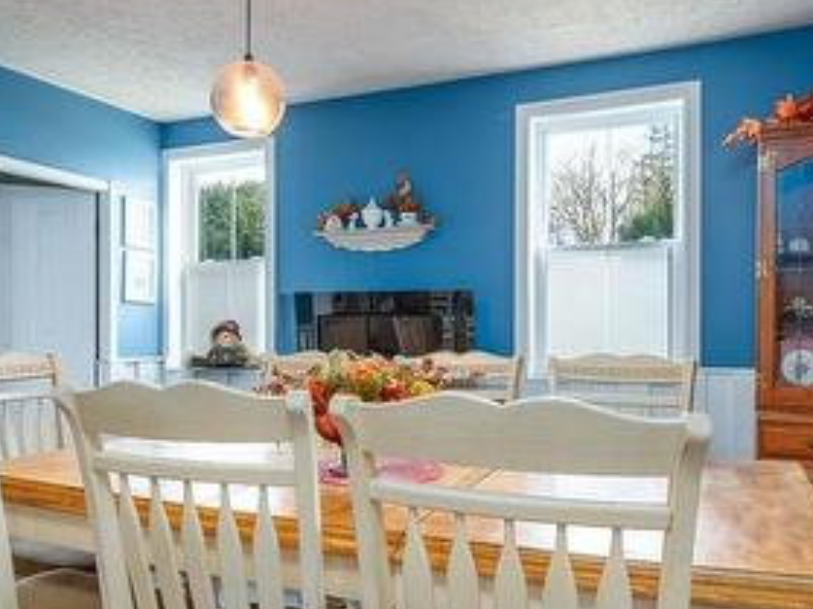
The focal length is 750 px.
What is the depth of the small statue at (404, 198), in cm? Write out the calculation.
Edges: (397, 174), (415, 223)
Physical span ~ 29.2 cm
Span in pixels = sqrt((415 - 397)**2 + (223 - 174)**2) = 52 px
Distance from the camera = focal length * physical span / span in pixels = 750 * 29.2 / 52 = 421.2 cm
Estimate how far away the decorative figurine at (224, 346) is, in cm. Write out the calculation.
Edges: (191, 358), (251, 358)
Physical span ~ 37.3 cm
Span in pixels = 251 - 191 = 60 px
Distance from the camera = focal length * physical span / span in pixels = 750 * 37.3 / 60 = 466.2 cm
